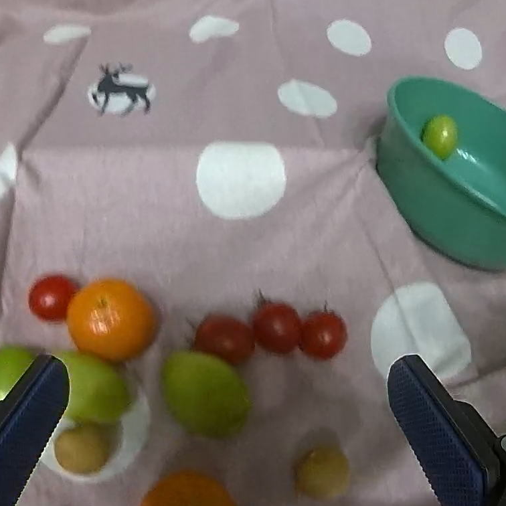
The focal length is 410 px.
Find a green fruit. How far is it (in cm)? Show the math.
Position in the image: (205, 393)
Edge pixels: (162, 383), (251, 406)
Size in pixels = √((251 − 162)² + (406 − 383)²) = 92 px
Physical size ≈ 4.4 cm
Depth = focal length × physical size / size in pixels = 410 × 4.4 / 92 = 19.6 cm
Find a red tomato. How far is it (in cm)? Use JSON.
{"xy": [49, 296], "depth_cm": 21.0}
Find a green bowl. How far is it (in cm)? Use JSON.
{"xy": [488, 205], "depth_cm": 23.1}
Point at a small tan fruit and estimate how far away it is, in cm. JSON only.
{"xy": [324, 471], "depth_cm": 16.9}
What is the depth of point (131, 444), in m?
0.187
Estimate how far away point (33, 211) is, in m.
0.254
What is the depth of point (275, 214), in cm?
28.7
